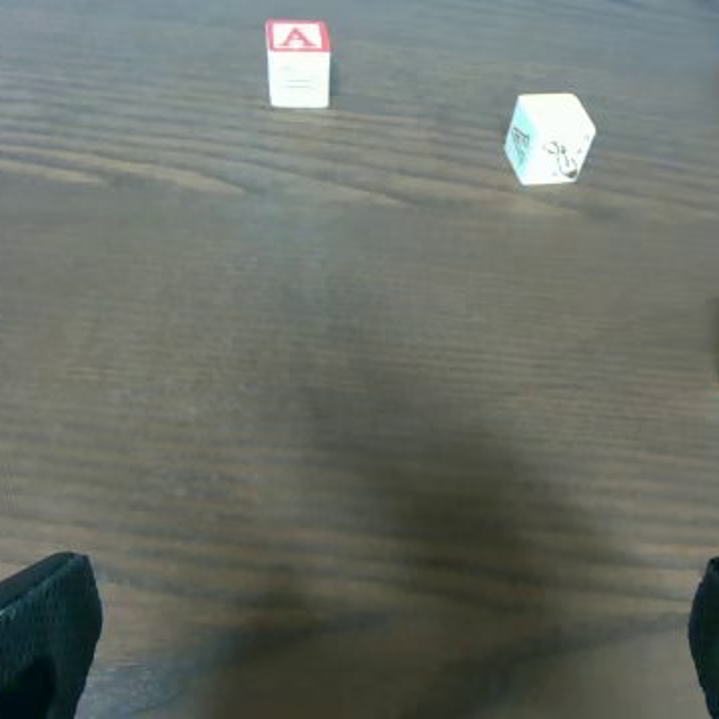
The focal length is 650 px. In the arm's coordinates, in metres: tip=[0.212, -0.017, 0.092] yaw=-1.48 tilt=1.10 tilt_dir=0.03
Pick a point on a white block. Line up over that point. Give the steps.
White block: at (298, 42)
Where the gripper would land: (346, 705)
Offset right in the image ≈ -0.037 m
Offset up in the image ≈ 0.279 m
Image right, in the arm's axes = (cos(yaw), sin(yaw)) = (cos(-1.48), sin(-1.48)) = (0.091, -0.996)
Image up, in the arm's axes = (-sin(yaw), cos(yaw)) = (0.996, 0.091)
Move = offset right × image right + offset up × image up = -0.037 × (0.091, -0.996) + 0.279 × (0.996, 0.091) = (0.275, 0.062) m
Target = tip + move = (0.212, -0.017) + (0.275, 0.062) = (0.487, 0.045) m
Distance to move = √(0.275² + 0.062²) = 0.282 m
Already lined up (within 0.02 m)? 0.282 ≥ 0.02, so no
